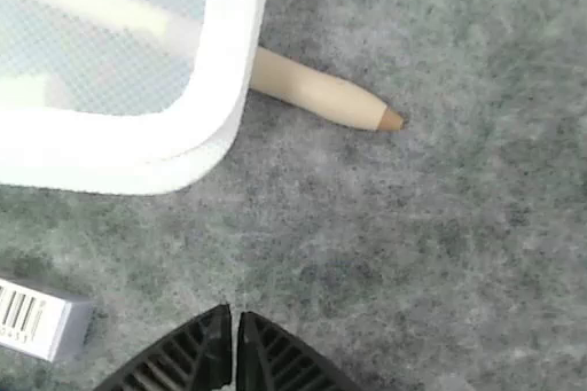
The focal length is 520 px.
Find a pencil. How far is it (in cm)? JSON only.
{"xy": [320, 92], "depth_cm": 13.4}
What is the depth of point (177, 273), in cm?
14.2
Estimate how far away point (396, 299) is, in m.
0.13
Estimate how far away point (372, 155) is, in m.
0.14
